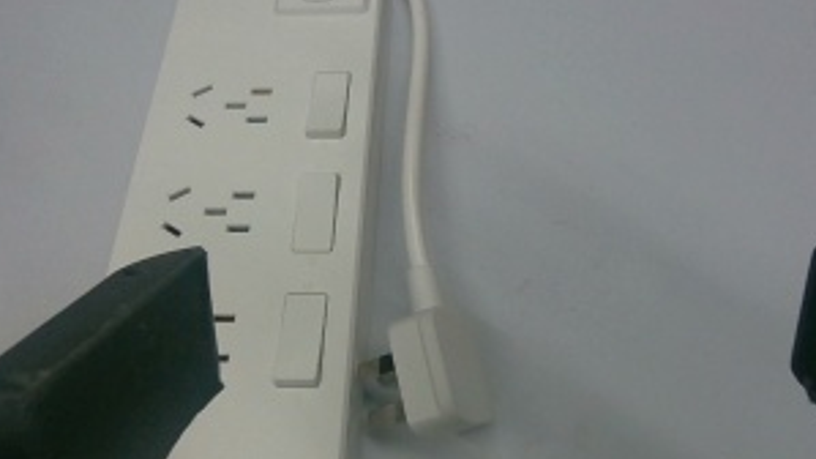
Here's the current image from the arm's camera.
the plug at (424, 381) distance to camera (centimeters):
17
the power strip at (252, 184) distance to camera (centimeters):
21
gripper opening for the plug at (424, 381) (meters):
0.04
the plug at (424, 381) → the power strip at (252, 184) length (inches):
4
